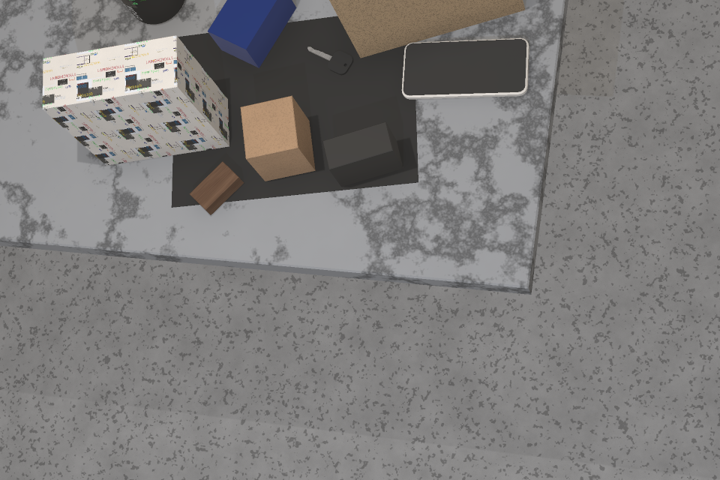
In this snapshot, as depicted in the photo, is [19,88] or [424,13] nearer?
[424,13]

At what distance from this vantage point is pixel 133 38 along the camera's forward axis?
1.679 m

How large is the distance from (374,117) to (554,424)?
0.755 metres

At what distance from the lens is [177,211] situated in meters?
1.591

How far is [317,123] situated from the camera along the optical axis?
62.33 inches

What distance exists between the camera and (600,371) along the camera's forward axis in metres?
2.126

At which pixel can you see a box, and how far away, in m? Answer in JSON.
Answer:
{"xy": [277, 139], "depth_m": 1.505}

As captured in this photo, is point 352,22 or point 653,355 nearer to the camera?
point 352,22

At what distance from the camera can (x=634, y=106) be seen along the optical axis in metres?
2.247

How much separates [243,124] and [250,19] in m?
0.144

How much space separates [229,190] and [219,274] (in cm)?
77.5

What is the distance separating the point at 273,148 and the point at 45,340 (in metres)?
1.016

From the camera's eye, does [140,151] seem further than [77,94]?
Yes

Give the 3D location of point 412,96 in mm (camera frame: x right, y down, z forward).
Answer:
(60, -165, 1557)

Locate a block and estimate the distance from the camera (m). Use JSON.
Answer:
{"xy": [217, 188], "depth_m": 1.565}

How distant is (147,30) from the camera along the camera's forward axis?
167.8 centimetres

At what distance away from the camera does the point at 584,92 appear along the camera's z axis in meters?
2.275

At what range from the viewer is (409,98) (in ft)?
5.121

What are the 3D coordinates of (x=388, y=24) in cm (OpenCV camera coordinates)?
(3.3, -24.5, 153.5)
